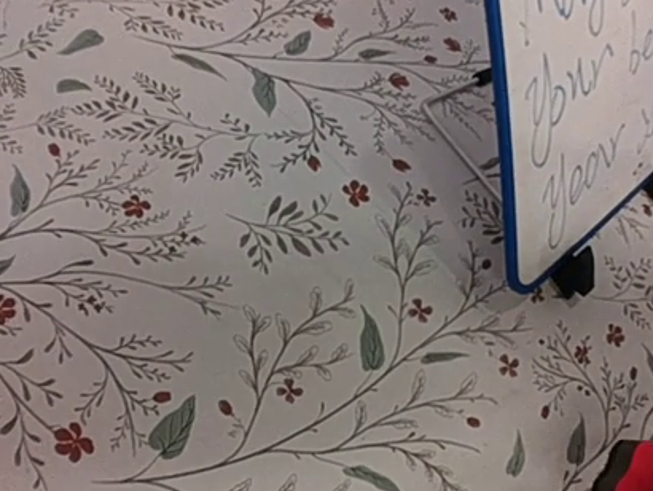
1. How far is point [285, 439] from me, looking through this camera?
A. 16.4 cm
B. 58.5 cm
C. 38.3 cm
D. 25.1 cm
D. 25.1 cm
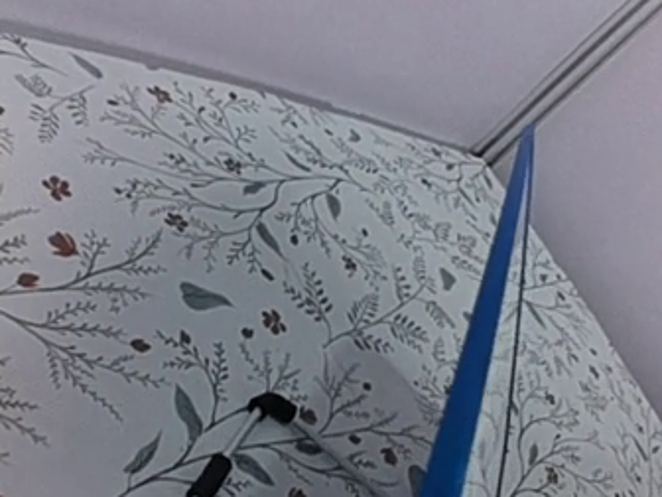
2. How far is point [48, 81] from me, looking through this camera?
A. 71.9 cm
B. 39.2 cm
B. 39.2 cm
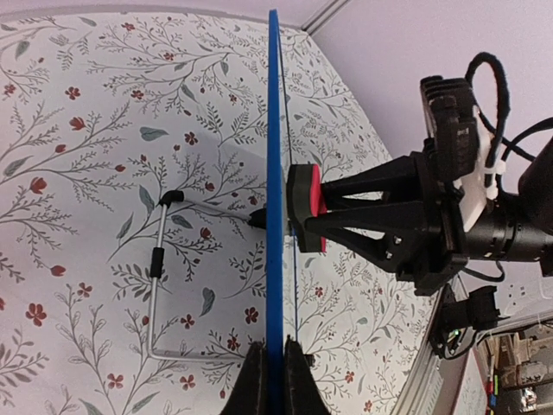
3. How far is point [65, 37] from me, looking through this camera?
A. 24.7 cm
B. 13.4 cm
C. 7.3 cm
A. 24.7 cm
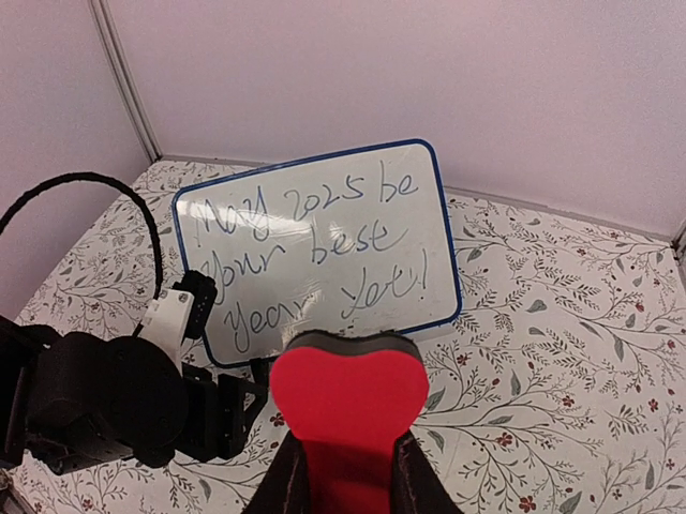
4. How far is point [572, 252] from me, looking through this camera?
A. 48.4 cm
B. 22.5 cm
A. 48.4 cm
